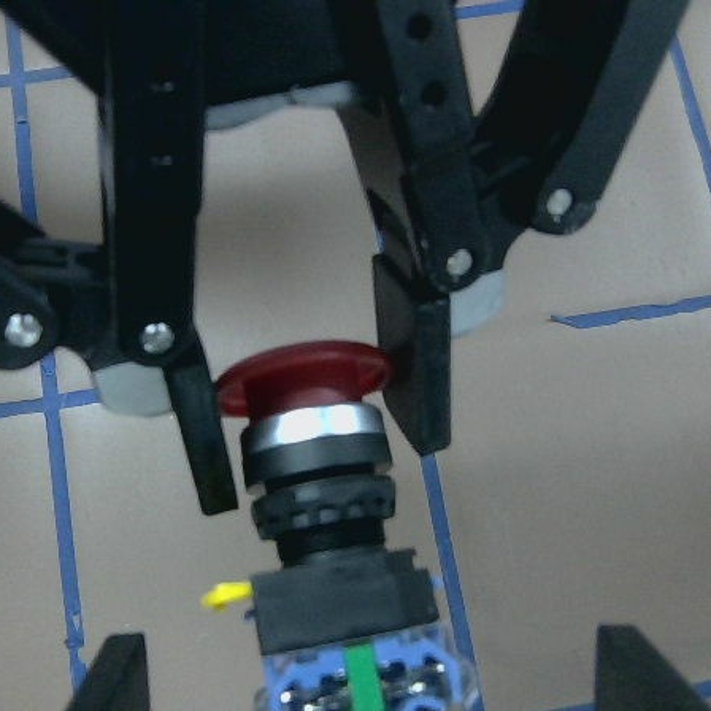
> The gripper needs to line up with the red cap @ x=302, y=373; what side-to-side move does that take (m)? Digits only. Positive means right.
-0.014
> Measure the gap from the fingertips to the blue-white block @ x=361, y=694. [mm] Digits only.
35
